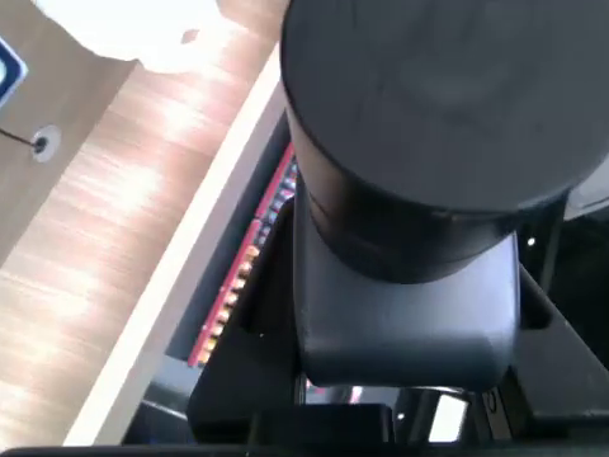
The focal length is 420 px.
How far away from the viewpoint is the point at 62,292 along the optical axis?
0.585 metres

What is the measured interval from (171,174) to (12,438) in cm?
39.5

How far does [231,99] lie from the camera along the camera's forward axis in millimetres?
678

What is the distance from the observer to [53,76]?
54.2 centimetres

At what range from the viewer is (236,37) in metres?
0.707

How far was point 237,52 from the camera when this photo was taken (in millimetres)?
701

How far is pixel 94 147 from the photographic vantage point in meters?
0.638

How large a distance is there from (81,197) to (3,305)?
0.561ft

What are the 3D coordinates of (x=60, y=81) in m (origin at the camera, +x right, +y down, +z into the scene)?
(-0.312, -0.189, 0.555)

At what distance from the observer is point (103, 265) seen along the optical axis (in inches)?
23.56

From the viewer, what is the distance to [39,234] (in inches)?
23.66

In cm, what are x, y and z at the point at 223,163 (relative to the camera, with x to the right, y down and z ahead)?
(-9.6, -8.0, 51.1)

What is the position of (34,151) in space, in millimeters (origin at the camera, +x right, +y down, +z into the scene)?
(-351, -101, 568)

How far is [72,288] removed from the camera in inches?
23.13

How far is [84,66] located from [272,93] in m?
0.264

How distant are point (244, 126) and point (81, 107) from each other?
26.2 cm

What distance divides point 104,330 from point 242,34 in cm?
51.3

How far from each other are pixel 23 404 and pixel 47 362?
0.055 meters
